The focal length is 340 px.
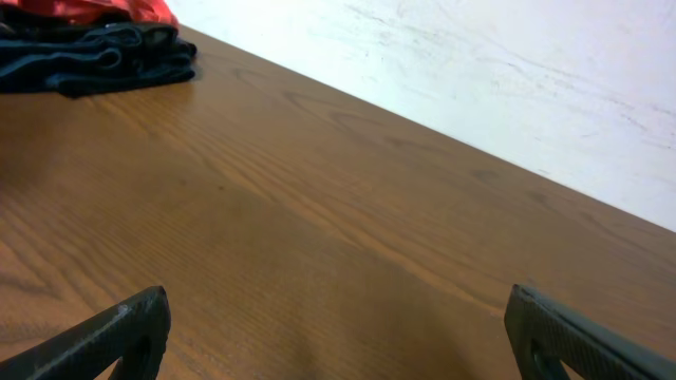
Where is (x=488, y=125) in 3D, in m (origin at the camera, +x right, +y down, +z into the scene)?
(0.253, -0.104, 0.562)

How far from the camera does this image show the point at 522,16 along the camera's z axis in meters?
0.477

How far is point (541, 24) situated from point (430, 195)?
29.0cm

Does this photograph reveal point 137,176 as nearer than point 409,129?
Yes

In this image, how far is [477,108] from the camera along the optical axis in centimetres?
55.7

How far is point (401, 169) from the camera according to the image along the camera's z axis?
1.560ft

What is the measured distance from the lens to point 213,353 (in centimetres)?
23.0

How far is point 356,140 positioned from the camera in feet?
1.668

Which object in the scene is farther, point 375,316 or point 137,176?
point 137,176

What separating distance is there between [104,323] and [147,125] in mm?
407

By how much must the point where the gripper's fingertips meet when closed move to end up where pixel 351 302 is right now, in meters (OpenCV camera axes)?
(0.014, 0.061, 0.193)

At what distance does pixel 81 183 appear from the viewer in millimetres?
321

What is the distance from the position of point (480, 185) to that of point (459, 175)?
0.101ft

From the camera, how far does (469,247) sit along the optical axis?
14.92 inches

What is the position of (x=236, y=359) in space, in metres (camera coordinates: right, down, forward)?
(-0.067, 0.116, 0.231)

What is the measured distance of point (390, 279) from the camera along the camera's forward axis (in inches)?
12.49

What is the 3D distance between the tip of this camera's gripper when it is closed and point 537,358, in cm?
5.2

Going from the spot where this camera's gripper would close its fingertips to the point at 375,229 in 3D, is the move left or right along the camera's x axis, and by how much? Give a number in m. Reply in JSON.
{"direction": "right", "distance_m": 0.044}

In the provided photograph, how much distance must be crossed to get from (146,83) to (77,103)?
0.307ft

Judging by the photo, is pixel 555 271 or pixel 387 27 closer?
pixel 555 271

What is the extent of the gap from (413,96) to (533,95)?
184 mm

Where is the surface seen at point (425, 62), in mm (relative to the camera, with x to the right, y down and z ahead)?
(148, -207, 562)

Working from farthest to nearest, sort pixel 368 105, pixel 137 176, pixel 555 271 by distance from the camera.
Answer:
pixel 368 105 > pixel 555 271 > pixel 137 176

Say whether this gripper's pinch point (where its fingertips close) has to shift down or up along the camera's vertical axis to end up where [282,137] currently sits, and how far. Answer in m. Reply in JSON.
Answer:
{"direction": "up", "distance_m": 0.104}

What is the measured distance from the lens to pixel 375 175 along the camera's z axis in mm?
449

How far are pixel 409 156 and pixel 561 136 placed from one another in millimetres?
241

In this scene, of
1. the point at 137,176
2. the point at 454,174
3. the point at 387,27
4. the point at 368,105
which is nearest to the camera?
the point at 137,176
